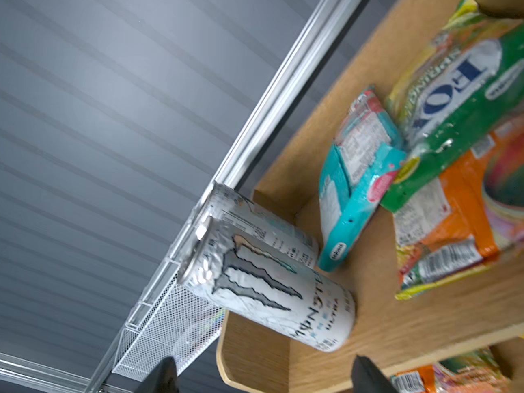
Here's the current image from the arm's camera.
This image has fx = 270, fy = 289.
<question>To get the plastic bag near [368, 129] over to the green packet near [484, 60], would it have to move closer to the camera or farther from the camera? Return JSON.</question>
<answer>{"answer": "closer"}</answer>
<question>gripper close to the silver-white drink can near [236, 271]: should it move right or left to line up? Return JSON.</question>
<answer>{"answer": "left"}</answer>
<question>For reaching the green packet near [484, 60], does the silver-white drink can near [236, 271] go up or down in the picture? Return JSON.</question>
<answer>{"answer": "up"}</answer>
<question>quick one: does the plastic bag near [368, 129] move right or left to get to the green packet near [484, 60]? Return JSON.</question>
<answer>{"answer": "right"}</answer>
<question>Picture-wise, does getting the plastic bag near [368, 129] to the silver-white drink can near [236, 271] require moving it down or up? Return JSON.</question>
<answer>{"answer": "down"}</answer>
